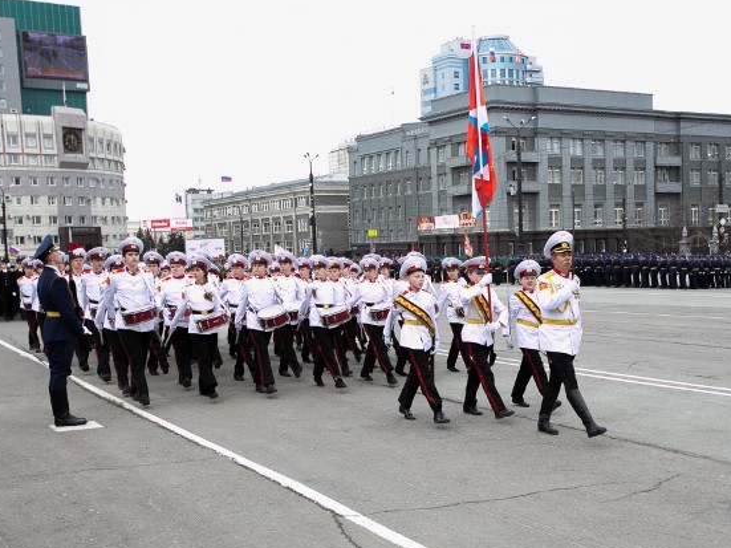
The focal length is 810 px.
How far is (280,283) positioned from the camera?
12.1 m

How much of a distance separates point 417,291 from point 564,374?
2.10 m

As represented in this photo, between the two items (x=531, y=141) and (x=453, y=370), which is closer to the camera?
(x=453, y=370)

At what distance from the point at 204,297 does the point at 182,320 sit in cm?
52

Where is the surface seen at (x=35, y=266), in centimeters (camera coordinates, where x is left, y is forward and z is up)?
(774, 1891, 19)

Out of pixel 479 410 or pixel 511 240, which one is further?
pixel 511 240

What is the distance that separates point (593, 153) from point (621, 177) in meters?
4.25

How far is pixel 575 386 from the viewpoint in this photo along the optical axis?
311 inches

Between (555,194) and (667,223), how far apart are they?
1295 centimetres

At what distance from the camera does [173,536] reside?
18.0ft

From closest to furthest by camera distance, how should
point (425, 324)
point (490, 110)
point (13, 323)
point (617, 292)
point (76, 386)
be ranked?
point (425, 324), point (76, 386), point (13, 323), point (617, 292), point (490, 110)

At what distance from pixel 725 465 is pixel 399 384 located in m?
5.60

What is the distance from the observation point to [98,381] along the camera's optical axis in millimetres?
12797

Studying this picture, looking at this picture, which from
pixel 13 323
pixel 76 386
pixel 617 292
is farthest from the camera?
pixel 617 292

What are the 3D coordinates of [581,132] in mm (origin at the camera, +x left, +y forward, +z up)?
(-19783, 74063, 12985)

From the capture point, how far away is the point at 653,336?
55.1ft

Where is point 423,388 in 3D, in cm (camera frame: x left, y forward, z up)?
(-64, 892, -126)

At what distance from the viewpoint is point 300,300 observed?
12417 millimetres

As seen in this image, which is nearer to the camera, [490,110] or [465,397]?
[465,397]

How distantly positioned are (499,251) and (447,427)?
6235 cm

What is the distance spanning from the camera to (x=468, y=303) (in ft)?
31.8

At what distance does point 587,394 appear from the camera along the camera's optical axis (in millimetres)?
10327

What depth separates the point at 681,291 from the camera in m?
32.0
